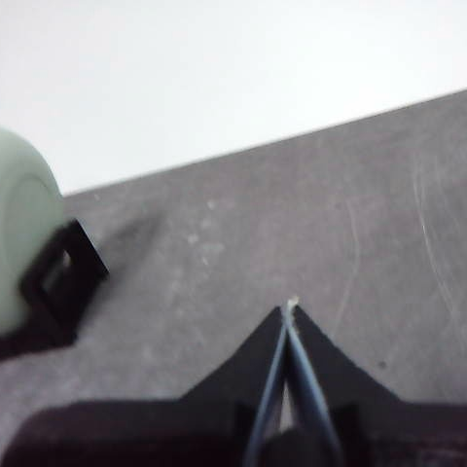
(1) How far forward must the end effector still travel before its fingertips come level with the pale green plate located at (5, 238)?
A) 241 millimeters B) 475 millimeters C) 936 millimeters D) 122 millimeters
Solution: A
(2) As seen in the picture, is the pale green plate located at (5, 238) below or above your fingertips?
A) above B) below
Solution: A
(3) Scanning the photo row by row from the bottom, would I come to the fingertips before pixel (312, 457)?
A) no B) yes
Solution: A
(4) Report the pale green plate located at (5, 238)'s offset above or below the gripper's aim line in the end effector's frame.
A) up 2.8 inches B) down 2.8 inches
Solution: B
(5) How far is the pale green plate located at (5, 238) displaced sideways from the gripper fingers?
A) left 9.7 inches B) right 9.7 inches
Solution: A
